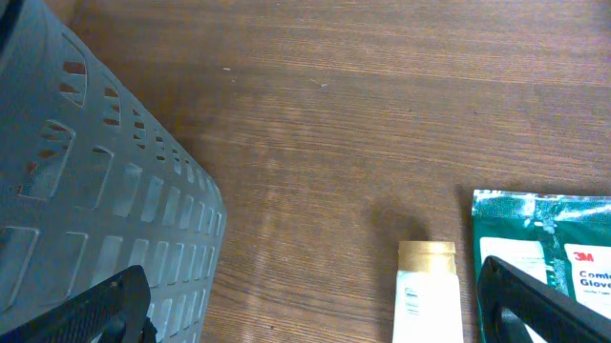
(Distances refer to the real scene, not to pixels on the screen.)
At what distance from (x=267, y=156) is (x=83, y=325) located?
291mm

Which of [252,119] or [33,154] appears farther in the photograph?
[252,119]

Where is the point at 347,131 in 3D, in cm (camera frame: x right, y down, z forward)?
(4.6, -4.6, 35.0)

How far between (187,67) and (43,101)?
12.90 inches

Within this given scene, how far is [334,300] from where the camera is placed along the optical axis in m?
0.300

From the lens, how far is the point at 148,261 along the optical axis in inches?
7.18

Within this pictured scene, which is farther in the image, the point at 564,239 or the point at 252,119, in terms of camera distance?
the point at 252,119

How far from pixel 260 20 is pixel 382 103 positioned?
0.204 metres

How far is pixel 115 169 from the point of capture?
0.483ft

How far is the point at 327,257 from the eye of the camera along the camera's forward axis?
0.312 meters

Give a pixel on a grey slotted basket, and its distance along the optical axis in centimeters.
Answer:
[87,171], 13.1 centimeters

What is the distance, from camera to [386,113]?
35.0 cm

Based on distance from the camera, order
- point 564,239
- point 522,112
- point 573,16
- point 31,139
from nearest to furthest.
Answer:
point 31,139, point 564,239, point 522,112, point 573,16

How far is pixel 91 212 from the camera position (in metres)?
0.135

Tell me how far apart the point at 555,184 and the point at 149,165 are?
0.358 meters

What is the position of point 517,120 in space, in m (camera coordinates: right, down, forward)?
(0.224, -0.055, 0.326)

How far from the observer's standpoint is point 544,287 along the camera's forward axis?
71 mm

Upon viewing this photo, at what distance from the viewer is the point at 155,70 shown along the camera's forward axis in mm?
416
